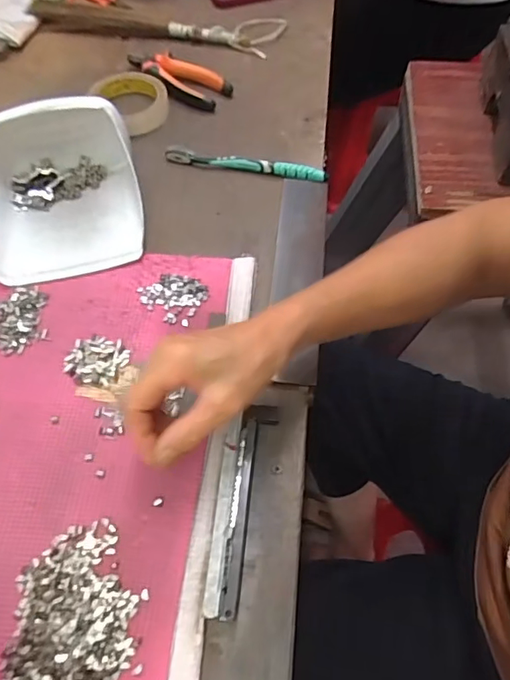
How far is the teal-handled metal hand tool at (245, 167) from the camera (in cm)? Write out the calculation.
Opposite edges: (164, 154), (326, 176)
Actual span parallel to the image plane ≈ 18.5 cm
Span in pixels = √((326 - 164)² + (176 - 154)²) = 163 px
Focal length ≈ 490 px
Depth = focal length × actual span / span in pixels = 490 × 18.5 / 163 = 55.6 cm
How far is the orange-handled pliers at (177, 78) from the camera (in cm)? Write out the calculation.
Opposite edges: (130, 54), (228, 98)
Actual span parallel to the image plane ≈ 13.9 cm
Span in pixels = √((228 - 130)² + (98 - 54)²) = 107 px
Depth = focal length × actual span / span in pixels = 490 × 13.9 / 107 = 63.7 cm
